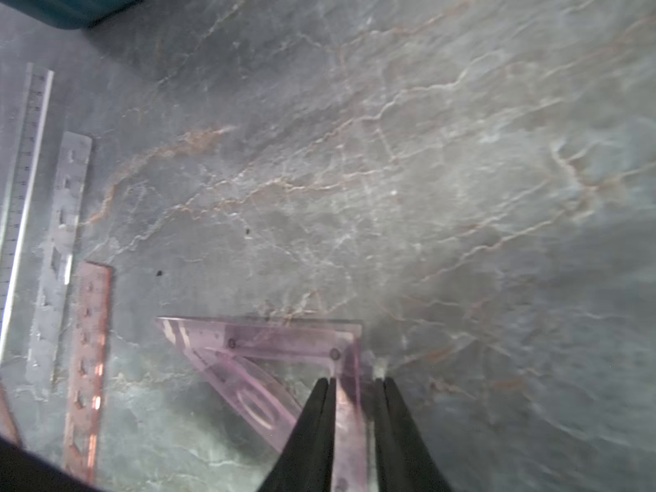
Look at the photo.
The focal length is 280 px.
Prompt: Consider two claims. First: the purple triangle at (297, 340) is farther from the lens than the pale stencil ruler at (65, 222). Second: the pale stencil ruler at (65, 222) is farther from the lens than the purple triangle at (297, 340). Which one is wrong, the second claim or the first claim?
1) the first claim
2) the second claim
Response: 1

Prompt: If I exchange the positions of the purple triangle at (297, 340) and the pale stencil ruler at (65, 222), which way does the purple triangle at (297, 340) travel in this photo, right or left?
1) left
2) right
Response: 1

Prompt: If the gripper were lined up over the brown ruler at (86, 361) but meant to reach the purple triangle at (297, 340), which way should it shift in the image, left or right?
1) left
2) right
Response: 2

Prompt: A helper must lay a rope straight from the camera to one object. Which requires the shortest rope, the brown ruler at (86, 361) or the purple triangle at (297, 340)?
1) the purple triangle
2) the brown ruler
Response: 1

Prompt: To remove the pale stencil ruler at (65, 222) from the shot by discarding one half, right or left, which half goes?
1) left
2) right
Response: 1

